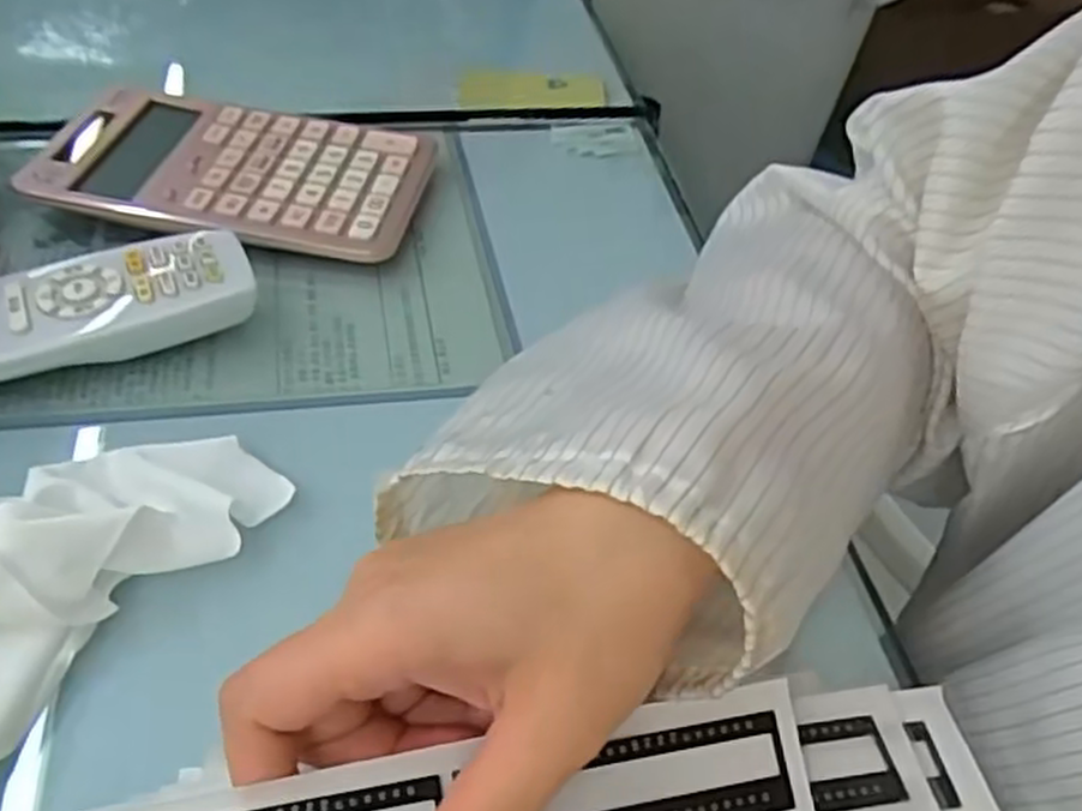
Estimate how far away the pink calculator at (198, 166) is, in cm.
45.7
